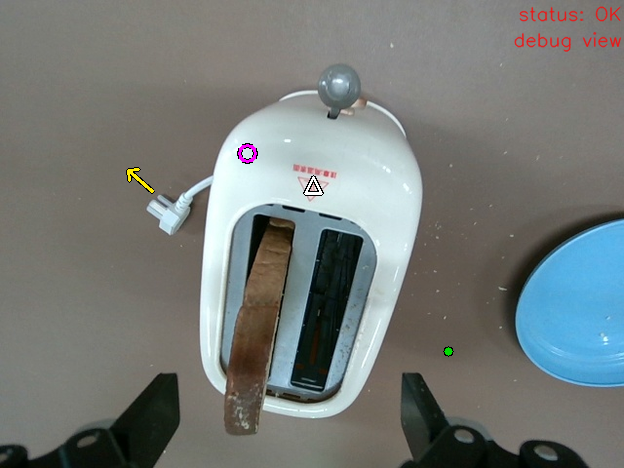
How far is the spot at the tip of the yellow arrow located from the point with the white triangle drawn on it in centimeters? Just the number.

27.1

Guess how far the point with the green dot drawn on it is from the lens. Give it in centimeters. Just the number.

44.3

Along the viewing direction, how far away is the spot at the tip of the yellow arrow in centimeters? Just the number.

39.4

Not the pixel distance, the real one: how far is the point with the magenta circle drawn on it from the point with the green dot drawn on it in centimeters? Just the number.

35.4

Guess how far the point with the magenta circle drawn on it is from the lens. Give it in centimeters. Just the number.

20.8

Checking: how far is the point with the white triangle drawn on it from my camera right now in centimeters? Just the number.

21.0

